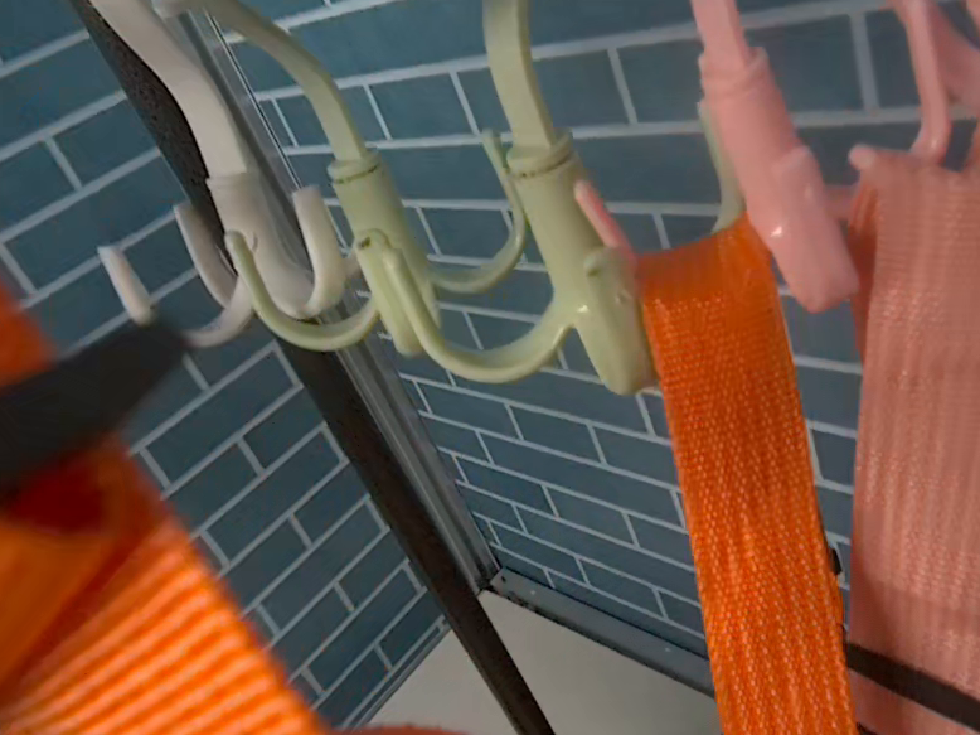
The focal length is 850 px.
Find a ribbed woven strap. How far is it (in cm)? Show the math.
Location: (772, 614)
Endpoints: (716, 687), (843, 665)
Apparent span = sqrt((843 - 716)^2 + (687 - 665)^2) = 129 px
Actual span: about 2.5 cm
Depth = focal length * actual span / apparent span = 850 * 2.5 / 129 = 16.5 cm
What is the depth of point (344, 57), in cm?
53.0
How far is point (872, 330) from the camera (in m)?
0.154
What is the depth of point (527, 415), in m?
0.645
